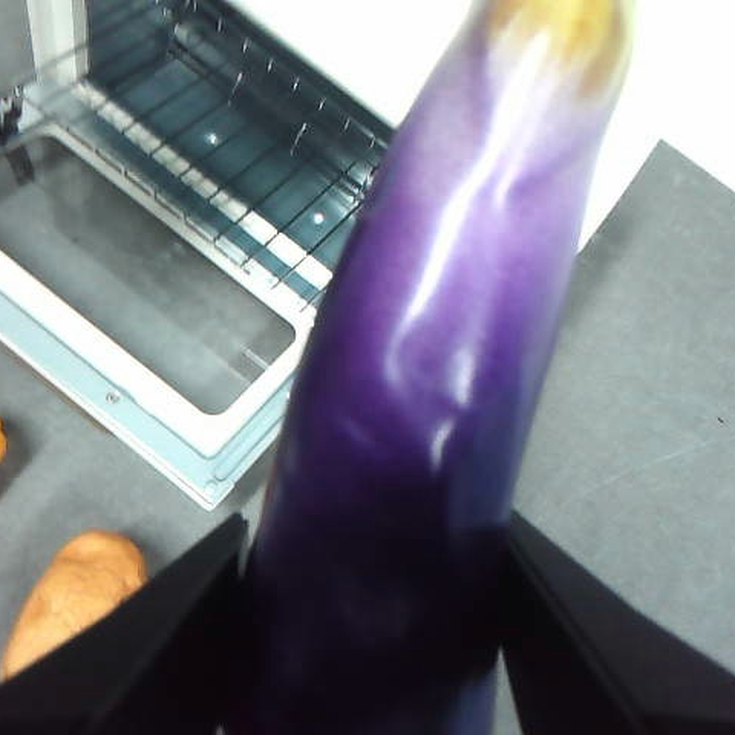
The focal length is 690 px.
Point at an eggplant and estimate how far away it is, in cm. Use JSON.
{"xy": [427, 415], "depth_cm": 8.4}
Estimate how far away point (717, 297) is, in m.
0.657
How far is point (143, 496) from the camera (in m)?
0.414
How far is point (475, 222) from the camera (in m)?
0.086
